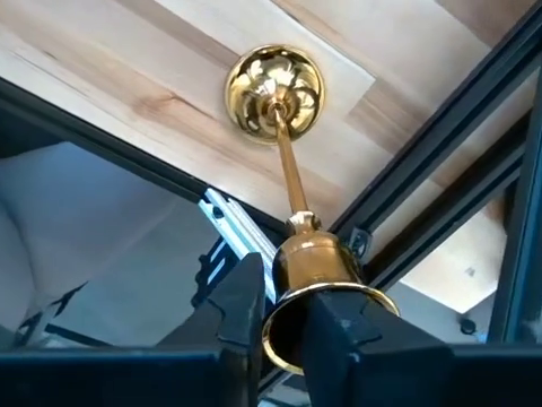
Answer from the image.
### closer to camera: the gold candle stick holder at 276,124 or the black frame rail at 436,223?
The gold candle stick holder

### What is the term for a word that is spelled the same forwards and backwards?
A word that is spelled the same forwards and backwards is called a palindrome.

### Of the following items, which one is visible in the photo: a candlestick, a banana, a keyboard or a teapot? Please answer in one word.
Candlestick

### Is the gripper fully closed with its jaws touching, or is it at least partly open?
The gripper is at least partly open.

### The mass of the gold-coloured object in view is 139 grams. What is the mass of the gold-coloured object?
The mass of the gold-coloured object is 139 grams.

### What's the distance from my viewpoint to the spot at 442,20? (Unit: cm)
Around 23.0cm

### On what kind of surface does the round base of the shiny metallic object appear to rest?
A wood-grain surface

